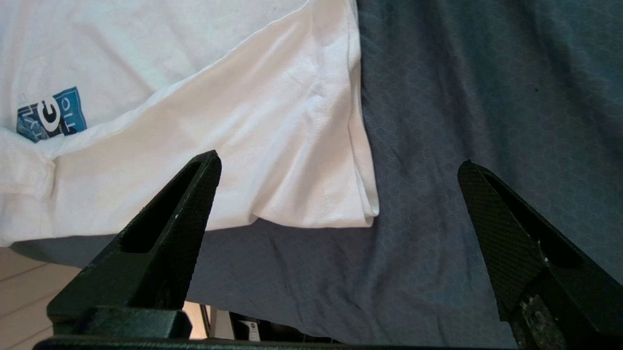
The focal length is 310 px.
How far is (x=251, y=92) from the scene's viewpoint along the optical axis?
25.9 cm

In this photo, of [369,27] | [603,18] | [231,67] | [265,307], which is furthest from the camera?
[265,307]

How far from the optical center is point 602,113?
167mm

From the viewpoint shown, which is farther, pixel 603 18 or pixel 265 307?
pixel 265 307

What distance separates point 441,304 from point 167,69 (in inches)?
11.98

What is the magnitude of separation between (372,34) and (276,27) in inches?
2.95

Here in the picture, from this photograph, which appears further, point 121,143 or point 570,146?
point 121,143

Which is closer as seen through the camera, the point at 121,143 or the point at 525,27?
the point at 525,27

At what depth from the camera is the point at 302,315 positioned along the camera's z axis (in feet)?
1.01

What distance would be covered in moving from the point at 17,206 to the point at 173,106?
0.34 meters

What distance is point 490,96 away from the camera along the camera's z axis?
0.19 meters

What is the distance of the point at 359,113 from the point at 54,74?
0.37m

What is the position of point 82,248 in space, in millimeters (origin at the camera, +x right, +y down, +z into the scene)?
(-331, 105, 448)

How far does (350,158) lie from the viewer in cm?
22.5

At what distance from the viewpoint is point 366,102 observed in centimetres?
21.8

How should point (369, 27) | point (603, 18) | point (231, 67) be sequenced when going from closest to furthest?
point (603, 18)
point (369, 27)
point (231, 67)

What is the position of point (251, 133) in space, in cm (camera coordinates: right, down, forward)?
(-5.0, -3.4, 26.2)

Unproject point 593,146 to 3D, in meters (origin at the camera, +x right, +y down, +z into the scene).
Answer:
(0.156, -0.016, 0.173)

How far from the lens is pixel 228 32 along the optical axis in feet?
0.85

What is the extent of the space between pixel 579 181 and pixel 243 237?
0.26 m

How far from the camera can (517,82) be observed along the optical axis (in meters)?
0.18

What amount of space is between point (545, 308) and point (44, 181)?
51.8 centimetres

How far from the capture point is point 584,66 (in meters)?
0.17
